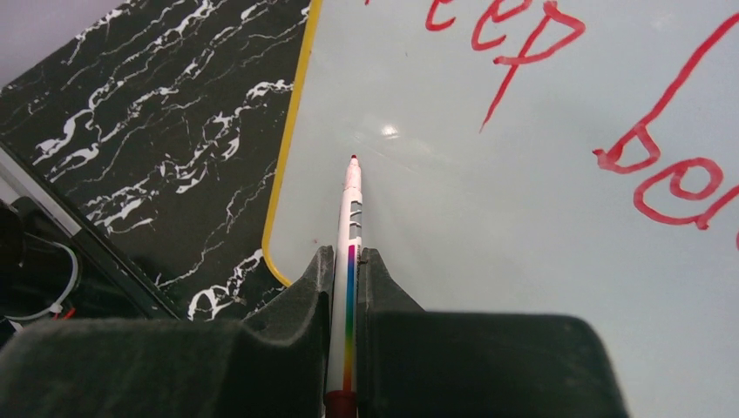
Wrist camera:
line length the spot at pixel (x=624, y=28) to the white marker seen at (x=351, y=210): 12.4 cm
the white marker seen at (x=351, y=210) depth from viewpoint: 16.5 cm
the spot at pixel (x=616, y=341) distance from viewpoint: 17.3 cm
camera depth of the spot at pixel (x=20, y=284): 26.8 cm
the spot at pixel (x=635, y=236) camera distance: 15.6 cm
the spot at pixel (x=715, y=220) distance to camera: 14.0 cm
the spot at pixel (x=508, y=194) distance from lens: 17.8 cm
